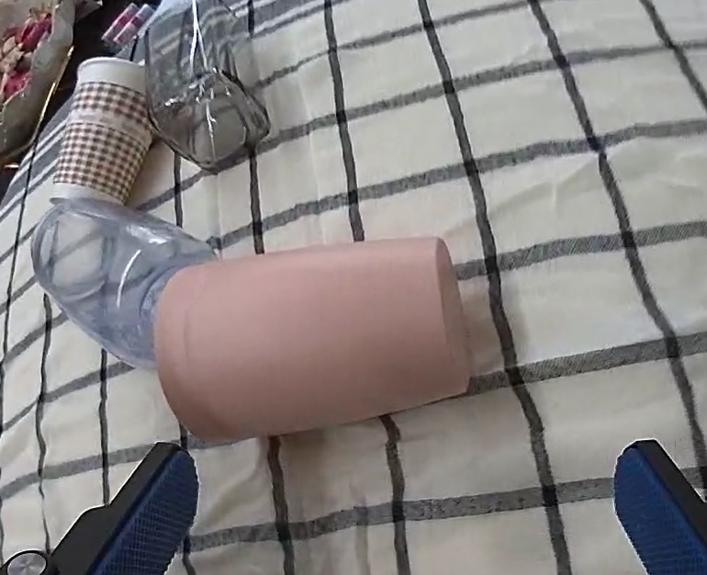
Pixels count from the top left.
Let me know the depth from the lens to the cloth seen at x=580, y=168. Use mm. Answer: It's roughly 230mm from the lens.
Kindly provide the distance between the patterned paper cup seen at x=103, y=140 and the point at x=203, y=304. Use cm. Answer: I get 18.5cm.
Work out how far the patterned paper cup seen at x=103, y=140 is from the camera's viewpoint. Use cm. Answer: The camera is 31.8cm from the patterned paper cup seen at x=103, y=140.
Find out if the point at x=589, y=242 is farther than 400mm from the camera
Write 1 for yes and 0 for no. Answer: 0
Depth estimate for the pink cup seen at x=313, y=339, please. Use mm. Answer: Looks like 184mm.
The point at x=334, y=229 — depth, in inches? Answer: Roughly 10.8in.
